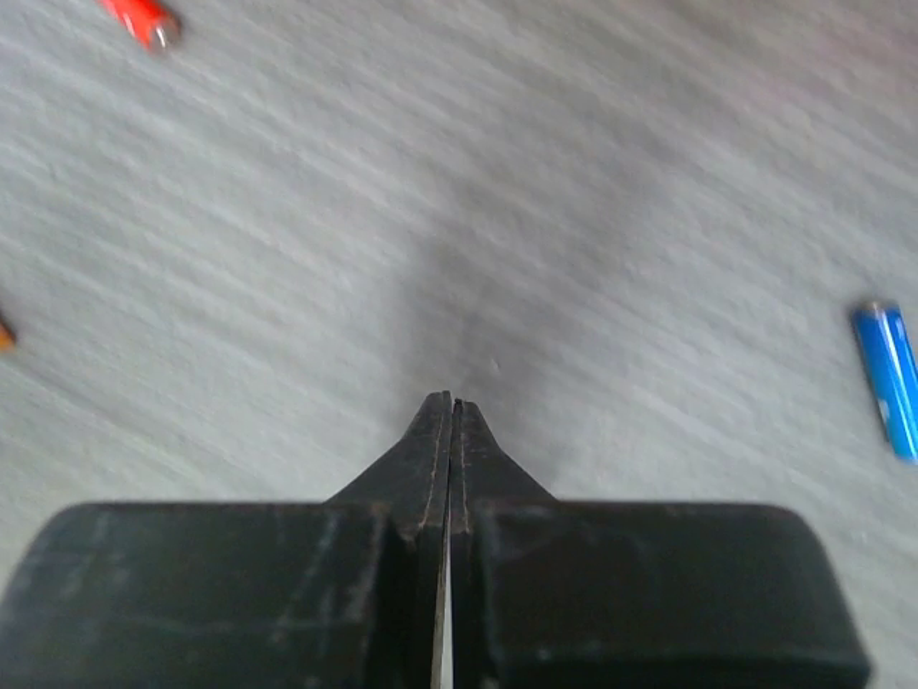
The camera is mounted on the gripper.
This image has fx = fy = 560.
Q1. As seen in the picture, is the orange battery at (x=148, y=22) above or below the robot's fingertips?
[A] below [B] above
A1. B

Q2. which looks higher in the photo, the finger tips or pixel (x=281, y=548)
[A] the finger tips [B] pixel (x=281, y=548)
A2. A

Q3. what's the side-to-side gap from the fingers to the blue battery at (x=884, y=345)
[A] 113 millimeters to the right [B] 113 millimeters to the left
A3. A

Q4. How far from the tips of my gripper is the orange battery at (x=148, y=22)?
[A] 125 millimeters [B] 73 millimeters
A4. A

